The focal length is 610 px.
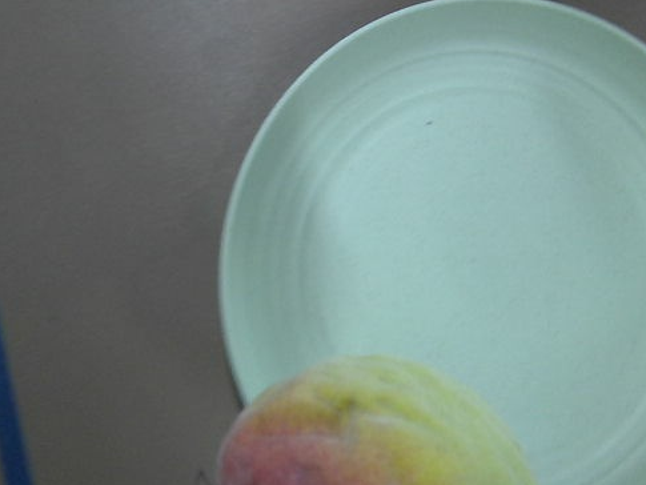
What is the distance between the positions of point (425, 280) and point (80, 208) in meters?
0.150

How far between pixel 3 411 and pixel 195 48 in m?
0.171

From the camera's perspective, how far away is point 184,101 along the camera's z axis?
26.9 cm

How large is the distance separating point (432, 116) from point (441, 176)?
27mm

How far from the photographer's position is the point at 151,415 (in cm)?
25.3

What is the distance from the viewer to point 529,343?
26.9 centimetres

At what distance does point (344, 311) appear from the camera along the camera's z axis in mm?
260

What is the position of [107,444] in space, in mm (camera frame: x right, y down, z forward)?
(-87, 81, 250)

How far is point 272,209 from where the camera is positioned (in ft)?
0.819

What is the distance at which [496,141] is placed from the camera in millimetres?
278

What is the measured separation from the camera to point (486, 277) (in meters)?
0.271

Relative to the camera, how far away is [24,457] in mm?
246

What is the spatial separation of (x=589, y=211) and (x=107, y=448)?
23.1 cm

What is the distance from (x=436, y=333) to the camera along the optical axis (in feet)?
0.868

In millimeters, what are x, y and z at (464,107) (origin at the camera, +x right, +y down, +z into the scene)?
(64, -61, 277)

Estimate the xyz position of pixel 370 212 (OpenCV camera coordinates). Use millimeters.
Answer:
(21, -13, 266)

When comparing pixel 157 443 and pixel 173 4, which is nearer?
pixel 157 443

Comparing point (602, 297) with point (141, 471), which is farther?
point (602, 297)

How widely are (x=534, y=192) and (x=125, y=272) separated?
0.183m

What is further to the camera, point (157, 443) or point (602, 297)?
point (602, 297)

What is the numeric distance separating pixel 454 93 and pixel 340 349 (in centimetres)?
12.5
